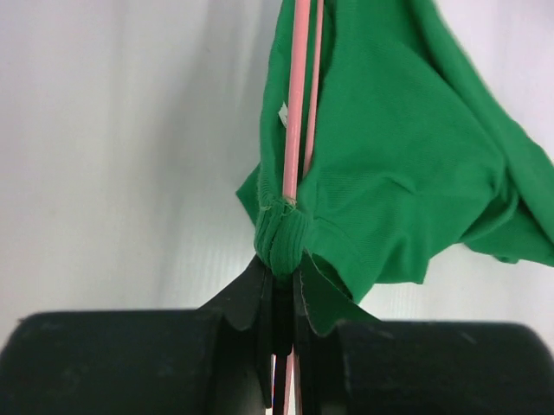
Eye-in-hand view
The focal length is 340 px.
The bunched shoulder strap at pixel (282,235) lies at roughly 106 millimetres from the camera.
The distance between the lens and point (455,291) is 328 millimetres.
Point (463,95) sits 272 millimetres from the camera.
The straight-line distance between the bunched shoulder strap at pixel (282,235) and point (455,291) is 289 millimetres.
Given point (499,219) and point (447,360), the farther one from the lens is point (499,219).
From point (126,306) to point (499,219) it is 317 millimetres.
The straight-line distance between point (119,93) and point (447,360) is 279 millimetres.
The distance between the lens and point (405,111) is 264 millimetres.
